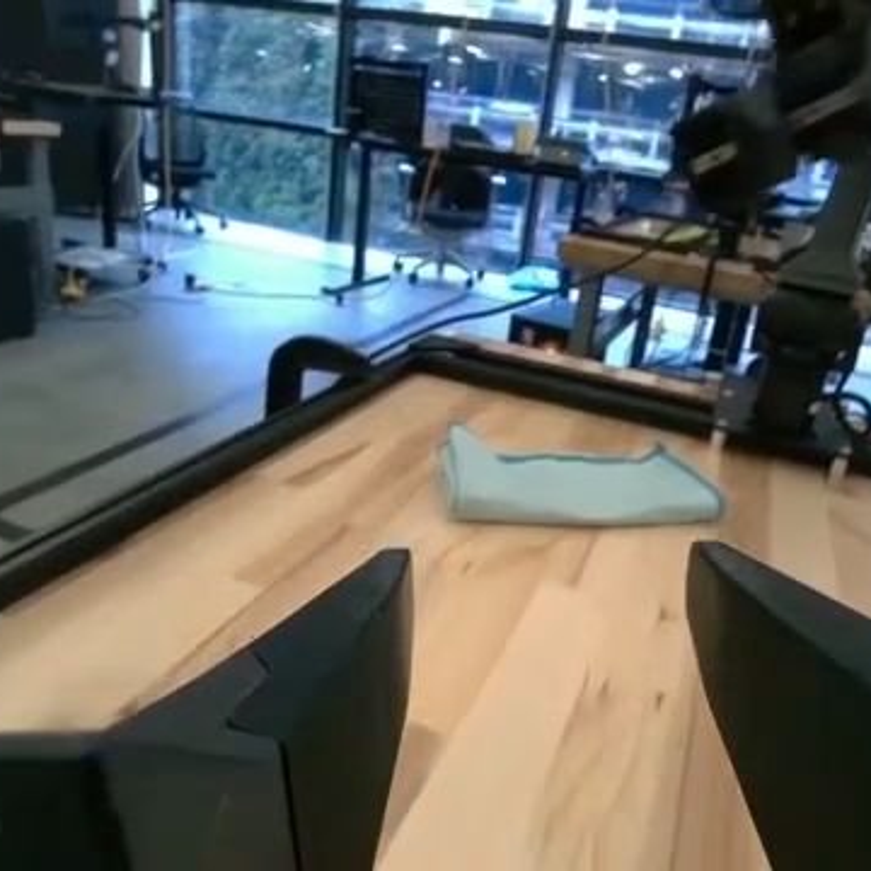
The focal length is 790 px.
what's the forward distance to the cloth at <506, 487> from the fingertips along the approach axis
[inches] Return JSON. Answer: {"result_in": 16.0}
